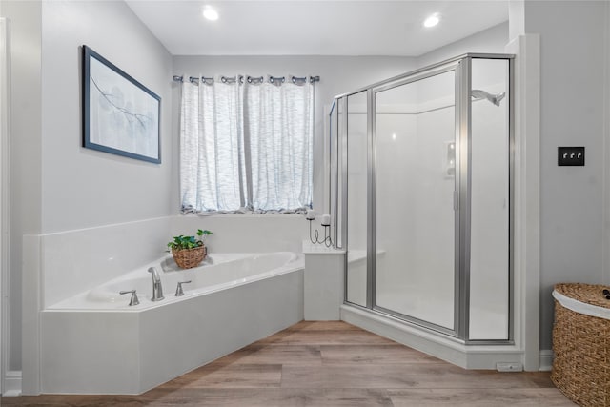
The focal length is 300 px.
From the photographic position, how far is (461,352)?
1840mm

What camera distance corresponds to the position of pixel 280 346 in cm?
210

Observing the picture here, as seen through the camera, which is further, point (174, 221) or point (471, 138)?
point (174, 221)

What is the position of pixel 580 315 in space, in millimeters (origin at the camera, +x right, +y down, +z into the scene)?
(1392, 562, 1521)

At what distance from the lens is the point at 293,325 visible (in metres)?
2.44

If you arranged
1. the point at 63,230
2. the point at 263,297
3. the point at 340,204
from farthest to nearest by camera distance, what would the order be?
the point at 340,204, the point at 263,297, the point at 63,230

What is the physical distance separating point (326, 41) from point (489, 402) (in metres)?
3.00

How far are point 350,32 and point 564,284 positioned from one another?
2514 millimetres

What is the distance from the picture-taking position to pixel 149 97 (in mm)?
2672

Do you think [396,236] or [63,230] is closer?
[63,230]

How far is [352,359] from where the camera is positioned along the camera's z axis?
1930 mm

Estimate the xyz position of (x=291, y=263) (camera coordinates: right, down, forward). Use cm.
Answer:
(-13, 54, 274)

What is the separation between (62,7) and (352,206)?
7.47 ft

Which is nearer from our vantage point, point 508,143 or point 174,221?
point 508,143

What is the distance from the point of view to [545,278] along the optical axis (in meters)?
1.84

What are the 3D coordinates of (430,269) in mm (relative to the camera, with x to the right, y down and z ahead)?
(1039, 545, 2500)

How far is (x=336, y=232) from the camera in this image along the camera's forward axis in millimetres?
2709

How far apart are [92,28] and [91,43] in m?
0.11

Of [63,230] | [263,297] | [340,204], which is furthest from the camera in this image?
[340,204]

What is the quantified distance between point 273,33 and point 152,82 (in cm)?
119

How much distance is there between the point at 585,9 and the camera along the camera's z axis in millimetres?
1805

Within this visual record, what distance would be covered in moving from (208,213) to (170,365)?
170 centimetres

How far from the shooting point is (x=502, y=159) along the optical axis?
1.97 m
